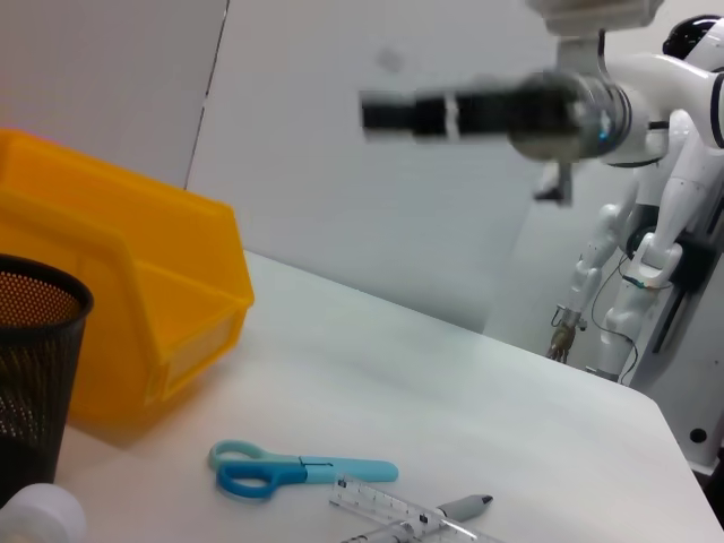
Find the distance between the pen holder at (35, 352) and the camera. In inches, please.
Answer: It's 11.0 in away.
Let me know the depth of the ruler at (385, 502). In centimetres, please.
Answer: 40.6 cm or so.
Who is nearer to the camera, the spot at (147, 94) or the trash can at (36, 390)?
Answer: Looks like the trash can at (36, 390).
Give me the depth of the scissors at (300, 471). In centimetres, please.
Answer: 40.9 cm, roughly.
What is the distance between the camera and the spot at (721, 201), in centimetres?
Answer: Its depth is about 182.1 cm.
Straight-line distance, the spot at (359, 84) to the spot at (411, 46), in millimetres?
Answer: Best guess: 70 mm.
